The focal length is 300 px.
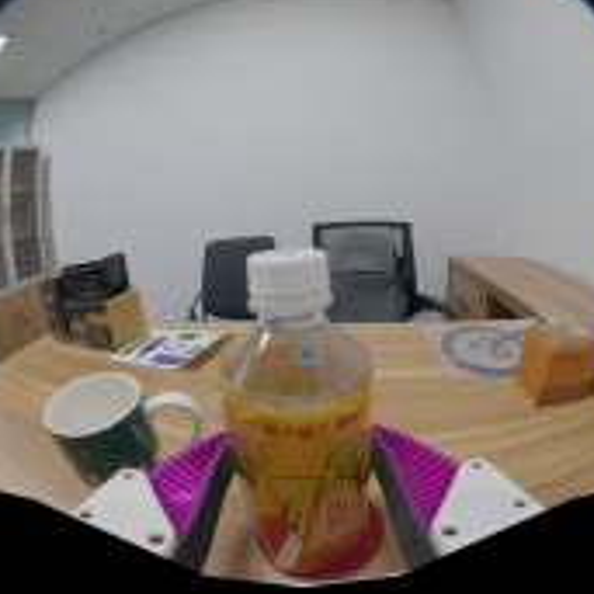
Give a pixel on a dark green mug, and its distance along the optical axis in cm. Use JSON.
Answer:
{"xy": [109, 429], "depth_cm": 14.9}

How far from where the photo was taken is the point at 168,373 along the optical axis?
405 mm

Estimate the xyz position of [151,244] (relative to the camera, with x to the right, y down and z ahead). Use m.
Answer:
(-0.924, -0.338, 1.750)

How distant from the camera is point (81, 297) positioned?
17.79 inches

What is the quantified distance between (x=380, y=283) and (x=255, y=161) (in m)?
0.974

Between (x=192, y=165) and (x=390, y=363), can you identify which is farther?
(x=192, y=165)

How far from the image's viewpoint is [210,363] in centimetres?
43.1

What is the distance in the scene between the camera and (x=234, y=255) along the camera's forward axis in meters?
1.450

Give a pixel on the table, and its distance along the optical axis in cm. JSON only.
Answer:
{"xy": [470, 401], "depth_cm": 29.0}

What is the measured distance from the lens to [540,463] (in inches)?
6.76

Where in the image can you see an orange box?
(564, 363)

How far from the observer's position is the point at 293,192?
1.561 meters

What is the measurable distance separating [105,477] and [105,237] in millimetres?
2102

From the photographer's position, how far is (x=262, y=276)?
4.02 inches

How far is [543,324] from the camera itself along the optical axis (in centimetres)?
27.8

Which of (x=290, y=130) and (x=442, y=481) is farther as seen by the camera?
(x=290, y=130)

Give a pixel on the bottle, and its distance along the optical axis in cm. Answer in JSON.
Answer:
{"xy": [300, 411], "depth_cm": 9.4}

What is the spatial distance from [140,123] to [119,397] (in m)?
1.996

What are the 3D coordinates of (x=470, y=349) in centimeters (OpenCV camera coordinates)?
(26.8, 7.8, 40.9)

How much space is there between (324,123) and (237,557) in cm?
170.5

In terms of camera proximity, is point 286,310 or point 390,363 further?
point 390,363
